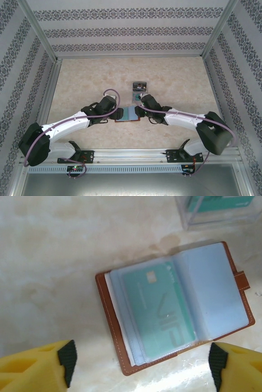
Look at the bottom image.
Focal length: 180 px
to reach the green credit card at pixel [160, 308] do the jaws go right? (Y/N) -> Y
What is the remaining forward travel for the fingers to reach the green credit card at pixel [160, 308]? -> Around 7.9 centimeters to go.
